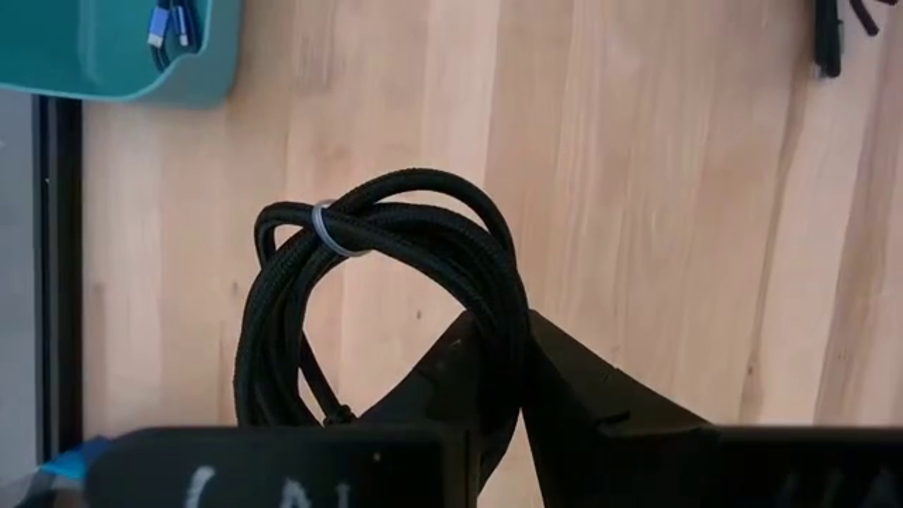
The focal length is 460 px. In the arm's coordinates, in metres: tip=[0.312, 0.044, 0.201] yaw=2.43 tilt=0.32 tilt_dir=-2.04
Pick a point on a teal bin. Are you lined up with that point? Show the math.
Teal bin: at (74, 41)
Spot straight below the gripper: (495, 276)
Error right in the picture: about -0.291 m
Error up in the picture: about 0.163 m
Picture right, in the arm's axes = (cos(yaw), sin(yaw)) = (cos(2.43), sin(2.43)) = (-0.757, 0.653)
Picture up, in the arm's axes = (-sin(yaw), cos(yaw)) = (-0.653, -0.757)
Move = error right * picture right + error up * picture up = -0.291 * (-0.757, 0.653) + 0.163 * (-0.653, -0.757) = (0.114, -0.313) m
New position = tip + move = (0.312, 0.044) + (0.114, -0.313) = (0.426, -0.269) m
Distance to move = sqrt(0.114^2 + (-0.313)^2) = 0.333 m
Lined up (within 0.02 m)? 0.333 >= 0.02, so no
